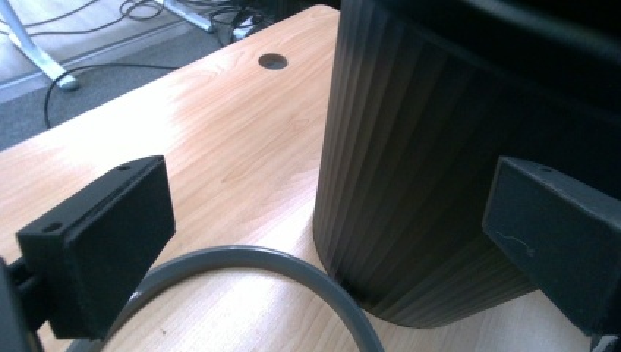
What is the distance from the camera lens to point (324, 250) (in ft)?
0.98

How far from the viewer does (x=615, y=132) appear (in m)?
0.09

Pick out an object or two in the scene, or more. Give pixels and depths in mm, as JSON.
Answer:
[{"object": "bucket", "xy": [440, 169], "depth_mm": 136}]

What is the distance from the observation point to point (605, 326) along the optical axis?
62 mm

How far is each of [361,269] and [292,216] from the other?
12.4 centimetres

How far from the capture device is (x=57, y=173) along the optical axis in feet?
1.15

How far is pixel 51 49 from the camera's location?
1501mm

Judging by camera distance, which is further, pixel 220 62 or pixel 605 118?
pixel 220 62

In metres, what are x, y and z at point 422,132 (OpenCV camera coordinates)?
(0.046, -0.018, 0.131)

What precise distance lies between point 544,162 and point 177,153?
376 mm

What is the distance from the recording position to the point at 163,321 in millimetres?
270

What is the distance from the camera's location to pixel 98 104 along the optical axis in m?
1.31

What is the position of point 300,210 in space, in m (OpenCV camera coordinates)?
(-0.010, 0.039, 0.356)

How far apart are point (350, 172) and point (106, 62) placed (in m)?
1.72

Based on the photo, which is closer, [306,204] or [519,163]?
[519,163]

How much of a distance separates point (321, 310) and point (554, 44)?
0.27 metres

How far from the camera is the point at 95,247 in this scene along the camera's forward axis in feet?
0.20

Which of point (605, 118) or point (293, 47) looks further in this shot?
point (293, 47)
